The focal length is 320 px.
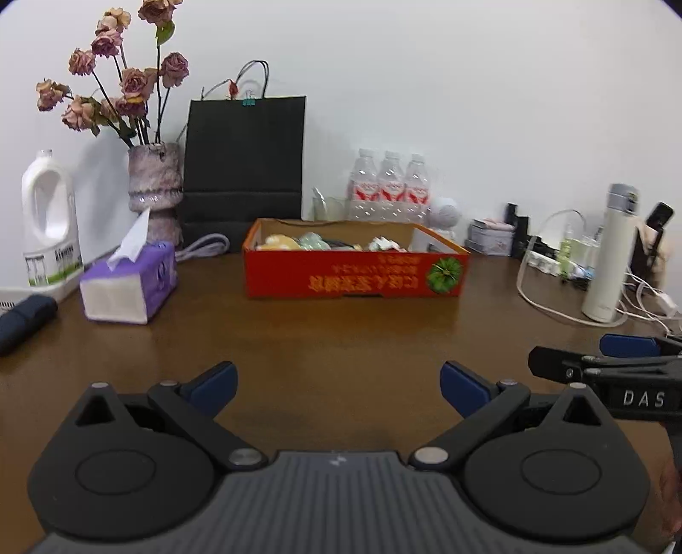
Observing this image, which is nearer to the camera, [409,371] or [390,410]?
[390,410]

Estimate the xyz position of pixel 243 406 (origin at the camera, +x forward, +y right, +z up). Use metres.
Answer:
(0.235, -0.078, -0.097)

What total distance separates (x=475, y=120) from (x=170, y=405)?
2.864 feet

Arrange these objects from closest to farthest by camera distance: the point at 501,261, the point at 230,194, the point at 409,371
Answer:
the point at 409,371 < the point at 230,194 < the point at 501,261

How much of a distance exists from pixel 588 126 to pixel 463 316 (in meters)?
0.919

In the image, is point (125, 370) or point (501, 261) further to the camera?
point (501, 261)

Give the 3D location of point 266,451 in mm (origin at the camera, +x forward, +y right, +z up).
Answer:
(196, -52, -115)

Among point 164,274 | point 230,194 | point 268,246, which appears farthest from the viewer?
point 230,194

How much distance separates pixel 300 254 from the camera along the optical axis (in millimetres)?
407

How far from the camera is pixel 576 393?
7.3cm

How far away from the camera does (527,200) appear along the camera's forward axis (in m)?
0.790

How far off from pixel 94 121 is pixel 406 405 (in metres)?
0.723

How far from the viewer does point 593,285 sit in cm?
40.8

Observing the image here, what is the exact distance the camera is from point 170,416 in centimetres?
7.0

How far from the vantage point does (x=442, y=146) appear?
0.716 metres

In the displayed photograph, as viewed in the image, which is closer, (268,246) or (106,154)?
(268,246)

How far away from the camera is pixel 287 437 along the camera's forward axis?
0.210 metres

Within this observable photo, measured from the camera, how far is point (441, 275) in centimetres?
45.3

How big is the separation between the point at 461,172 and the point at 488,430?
80.2cm

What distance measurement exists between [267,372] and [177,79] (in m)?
0.565

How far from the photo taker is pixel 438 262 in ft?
1.457

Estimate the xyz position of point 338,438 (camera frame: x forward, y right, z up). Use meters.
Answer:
(0.213, -0.001, -0.111)

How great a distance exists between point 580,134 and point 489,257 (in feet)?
1.928
